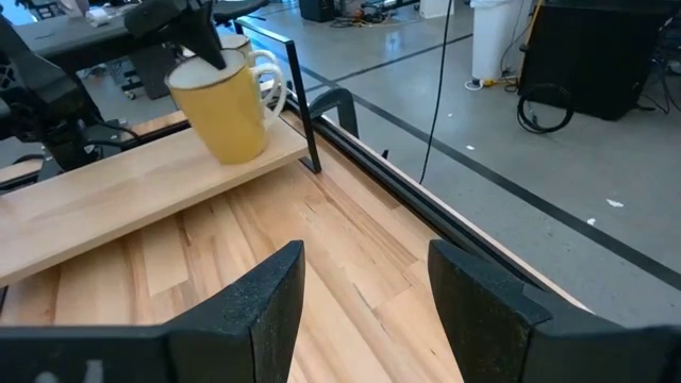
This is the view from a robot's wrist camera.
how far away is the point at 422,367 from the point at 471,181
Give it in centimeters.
I get 153.7 centimeters.

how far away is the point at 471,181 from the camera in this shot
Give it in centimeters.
Estimated at 167.7 centimeters.

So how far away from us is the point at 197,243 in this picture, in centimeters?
Somewhere near 41.5 centimeters.

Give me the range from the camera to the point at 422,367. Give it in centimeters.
It's roughly 26.9 centimeters from the lens.

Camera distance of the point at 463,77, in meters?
I'd say 2.676 meters.

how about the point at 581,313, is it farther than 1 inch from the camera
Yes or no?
yes

